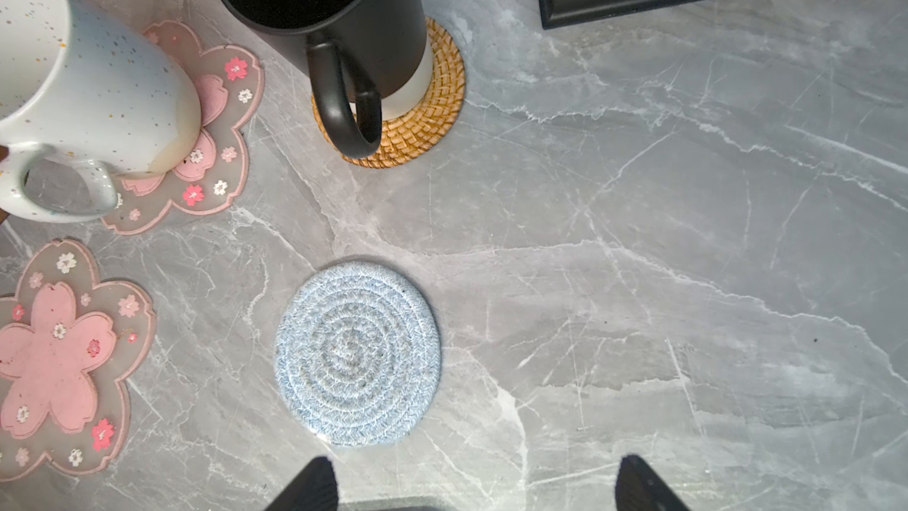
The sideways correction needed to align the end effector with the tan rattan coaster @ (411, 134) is 3.9 cm left.
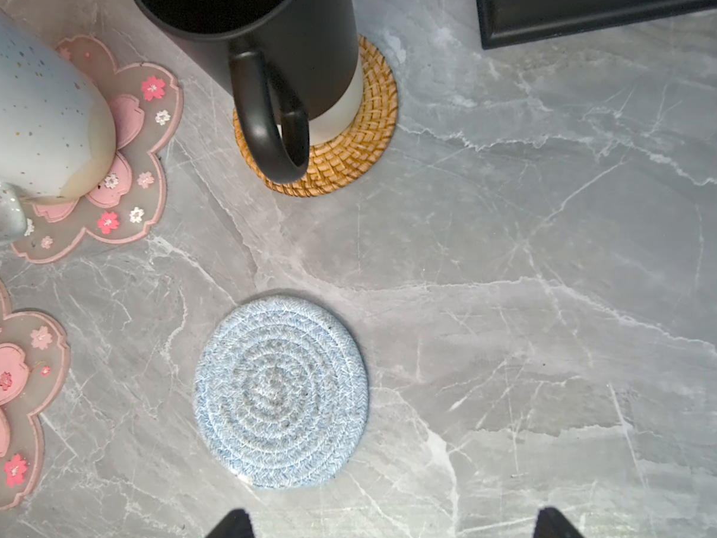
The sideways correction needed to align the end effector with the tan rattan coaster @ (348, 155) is 2.4 cm left.
